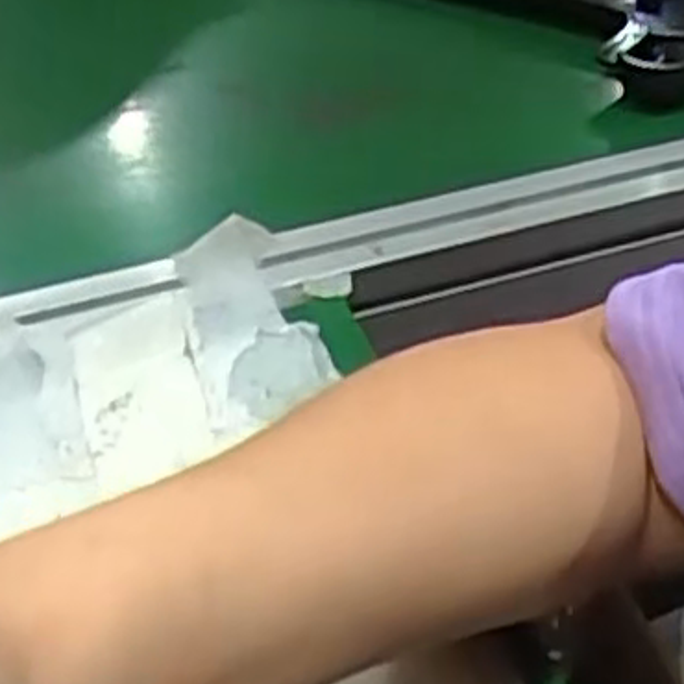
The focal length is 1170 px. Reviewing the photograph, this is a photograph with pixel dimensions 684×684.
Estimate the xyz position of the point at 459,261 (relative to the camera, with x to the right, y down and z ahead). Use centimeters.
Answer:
(5.0, -3.4, 49.5)

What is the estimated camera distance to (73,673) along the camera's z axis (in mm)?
156

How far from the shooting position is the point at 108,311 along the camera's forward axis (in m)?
0.448

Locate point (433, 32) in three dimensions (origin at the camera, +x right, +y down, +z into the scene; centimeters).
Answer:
(5.6, -18.8, 71.0)

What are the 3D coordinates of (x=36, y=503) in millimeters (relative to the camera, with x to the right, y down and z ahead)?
(-97, 52, 379)

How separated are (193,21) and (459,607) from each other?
734mm

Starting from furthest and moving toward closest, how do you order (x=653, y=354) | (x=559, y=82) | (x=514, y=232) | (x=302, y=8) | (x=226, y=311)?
1. (x=302, y=8)
2. (x=559, y=82)
3. (x=514, y=232)
4. (x=226, y=311)
5. (x=653, y=354)

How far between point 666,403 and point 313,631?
0.403ft

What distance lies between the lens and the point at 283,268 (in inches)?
18.57

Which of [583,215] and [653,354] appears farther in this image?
[583,215]

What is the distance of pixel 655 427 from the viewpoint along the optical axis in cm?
29.5

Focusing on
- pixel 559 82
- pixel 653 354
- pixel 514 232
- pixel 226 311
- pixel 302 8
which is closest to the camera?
pixel 653 354

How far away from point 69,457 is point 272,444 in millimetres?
171

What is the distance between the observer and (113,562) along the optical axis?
0.578 feet

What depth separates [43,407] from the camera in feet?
1.342

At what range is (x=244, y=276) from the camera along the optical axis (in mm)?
454

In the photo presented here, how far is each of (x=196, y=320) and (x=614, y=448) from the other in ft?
0.653

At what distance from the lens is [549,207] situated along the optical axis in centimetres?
49.6

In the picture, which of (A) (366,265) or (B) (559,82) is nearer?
(A) (366,265)

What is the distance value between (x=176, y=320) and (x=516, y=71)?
32.4cm

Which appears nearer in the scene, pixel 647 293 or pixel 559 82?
pixel 647 293

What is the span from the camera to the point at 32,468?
38.9 centimetres

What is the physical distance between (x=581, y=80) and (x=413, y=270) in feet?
0.606
